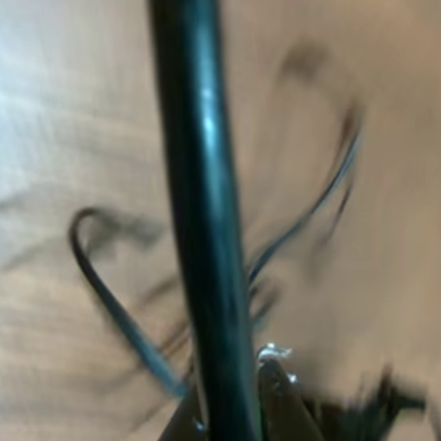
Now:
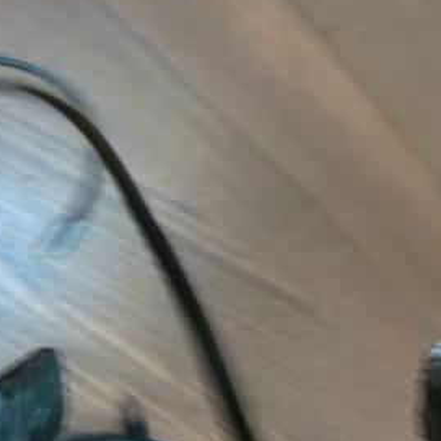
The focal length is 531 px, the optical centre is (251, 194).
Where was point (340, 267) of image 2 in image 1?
[318, 125]
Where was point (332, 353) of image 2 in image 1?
[319, 224]
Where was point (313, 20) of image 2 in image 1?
out of view
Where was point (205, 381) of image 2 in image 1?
[179, 296]
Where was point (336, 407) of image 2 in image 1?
[328, 278]
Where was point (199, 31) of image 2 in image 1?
out of view
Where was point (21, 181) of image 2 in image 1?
out of view
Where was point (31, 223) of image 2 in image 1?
out of view
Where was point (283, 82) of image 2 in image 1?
out of view
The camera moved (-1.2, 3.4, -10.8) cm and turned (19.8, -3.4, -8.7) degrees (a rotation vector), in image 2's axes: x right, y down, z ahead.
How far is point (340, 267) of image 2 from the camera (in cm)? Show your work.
Match in image 1: (318, 125)
Lens distortion: small
Corrected for the turn = (318, 125) rotated by (-19.8, 3.4, 8.7) degrees = (348, 324)
Shift in y = 324 - 267 = 57 px
Pixels from centre = 324 - 194 = 130 px
Depth = (focal length · move down - pixels from centre · move ahead) / shift = (531 · 3.4 - 130 · (-10.8)) / 57 = (1805.4 - (-1404)) / 57 = 3209.4 / 57 = 56.3 cm
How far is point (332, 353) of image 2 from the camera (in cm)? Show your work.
Match in image 1: (319, 224)
Lens distortion: small
Corrected for the turn = (319, 224) rotated by (-19.8, 3.4, 8.7) degrees = (338, 434)
Shift in y = 434 - 353 = 81 px
Pixels from centre = 434 - 194 = 240 px
Depth = (focal length · move down - pixels from centre · move ahead) / shift = (531 · 3.4 - 240 · (-10.8)) / 81 = (1805.4 - (-2592)) / 81 = 4397.4 / 81 = 54.3 cm
